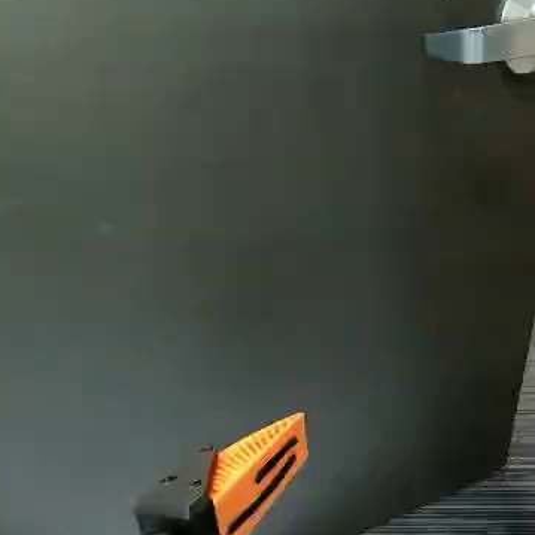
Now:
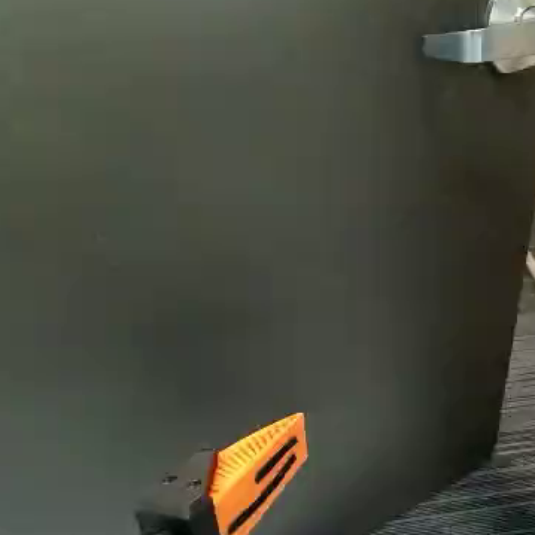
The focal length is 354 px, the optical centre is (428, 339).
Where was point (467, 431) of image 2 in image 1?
[477, 440]
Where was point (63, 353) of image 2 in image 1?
[75, 335]
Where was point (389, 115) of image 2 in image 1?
[393, 118]
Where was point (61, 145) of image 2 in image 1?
[69, 144]
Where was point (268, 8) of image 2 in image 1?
[266, 10]
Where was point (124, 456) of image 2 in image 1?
[132, 433]
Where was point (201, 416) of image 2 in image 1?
[204, 402]
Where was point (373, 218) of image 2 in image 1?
[376, 221]
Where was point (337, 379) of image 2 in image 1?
[339, 378]
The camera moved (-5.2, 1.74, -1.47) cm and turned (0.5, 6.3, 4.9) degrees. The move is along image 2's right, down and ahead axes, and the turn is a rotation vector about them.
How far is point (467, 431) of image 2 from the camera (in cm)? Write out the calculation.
In image 1: (477, 440)
Lens distortion: small
With the camera's turn undone = (477, 440) rotated by (-0.5, -6.3, -4.9) degrees = (446, 439)
Shift in x = 446 - 467 = -21 px
Pixels from centre = 446 - 428 = 18 px
Depth = (focal length × move right - pixels from centre × move ahead) / shift = (354 × (-5.2) - 18 × (-1.47)) / (-21) = (-1840.8 - (-26.46)) / (-21) = -1814.34 / (-21) = 86.4 cm
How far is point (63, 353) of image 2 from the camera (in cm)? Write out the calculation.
In image 1: (75, 335)
Lens distortion: too large to triangulate
Depth ≈ 33.0 cm
